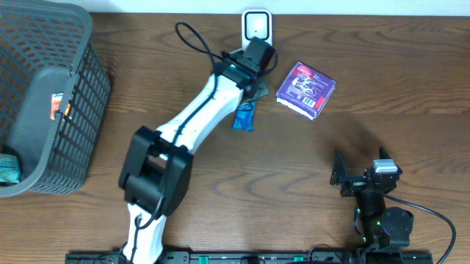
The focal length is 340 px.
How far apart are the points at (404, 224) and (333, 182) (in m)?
0.172
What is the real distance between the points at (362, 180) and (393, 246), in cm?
14.9
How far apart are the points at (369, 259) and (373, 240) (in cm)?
3.8
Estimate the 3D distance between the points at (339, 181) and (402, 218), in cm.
14.6
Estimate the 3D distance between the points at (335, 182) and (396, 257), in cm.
18.0
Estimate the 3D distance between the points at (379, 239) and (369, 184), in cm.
11.2
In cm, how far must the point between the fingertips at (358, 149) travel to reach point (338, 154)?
5.3
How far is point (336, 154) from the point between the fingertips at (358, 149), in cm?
5.4
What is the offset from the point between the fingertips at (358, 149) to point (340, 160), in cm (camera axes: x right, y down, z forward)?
-5.0, 2.4, -3.2
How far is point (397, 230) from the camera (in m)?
0.589
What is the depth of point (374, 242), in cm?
65.4
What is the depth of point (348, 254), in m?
0.719
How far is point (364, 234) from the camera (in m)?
0.680
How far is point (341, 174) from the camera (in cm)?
70.3
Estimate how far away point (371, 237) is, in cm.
66.1
